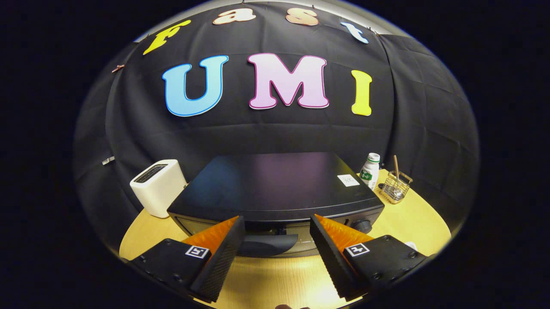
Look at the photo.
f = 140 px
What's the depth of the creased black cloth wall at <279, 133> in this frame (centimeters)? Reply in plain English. Estimated at 61.9 centimeters.
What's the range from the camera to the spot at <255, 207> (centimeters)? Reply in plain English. 17.1 centimeters.
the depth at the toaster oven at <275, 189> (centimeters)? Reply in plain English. 21.0 centimeters or so.
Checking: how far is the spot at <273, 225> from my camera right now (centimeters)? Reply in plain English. The spot at <273, 225> sits about 15.1 centimeters away.
